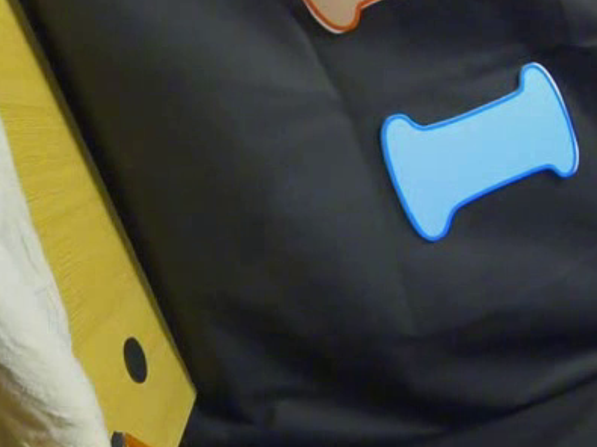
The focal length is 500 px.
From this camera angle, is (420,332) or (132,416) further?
(420,332)

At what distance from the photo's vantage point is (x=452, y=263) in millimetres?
642

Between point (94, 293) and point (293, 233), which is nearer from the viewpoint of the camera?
point (94, 293)

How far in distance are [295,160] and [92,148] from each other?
26.2 cm

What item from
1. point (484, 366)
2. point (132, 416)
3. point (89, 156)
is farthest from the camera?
point (484, 366)

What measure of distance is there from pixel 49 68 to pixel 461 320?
2.265ft

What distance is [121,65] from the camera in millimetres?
529

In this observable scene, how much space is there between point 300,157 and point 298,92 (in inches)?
3.37

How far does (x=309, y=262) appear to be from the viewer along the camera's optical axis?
61.1 centimetres

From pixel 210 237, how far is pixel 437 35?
1.347 ft

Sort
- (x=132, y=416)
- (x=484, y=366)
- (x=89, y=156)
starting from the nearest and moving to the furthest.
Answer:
(x=132, y=416), (x=89, y=156), (x=484, y=366)

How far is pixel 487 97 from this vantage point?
22.85 inches

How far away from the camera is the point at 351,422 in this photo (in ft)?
2.37

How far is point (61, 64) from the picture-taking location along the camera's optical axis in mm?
544

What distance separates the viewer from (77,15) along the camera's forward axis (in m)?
0.51

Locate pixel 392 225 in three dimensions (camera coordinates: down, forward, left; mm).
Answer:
(3, 610, -121)

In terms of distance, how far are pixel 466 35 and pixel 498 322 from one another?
44.5 centimetres

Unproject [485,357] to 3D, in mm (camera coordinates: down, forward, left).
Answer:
(224, 713, -319)

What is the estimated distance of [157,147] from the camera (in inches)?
22.12

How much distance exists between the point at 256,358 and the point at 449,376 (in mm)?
316

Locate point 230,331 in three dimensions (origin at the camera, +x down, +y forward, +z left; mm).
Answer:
(166, 642, 87)

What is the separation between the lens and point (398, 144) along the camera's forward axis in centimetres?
58.2
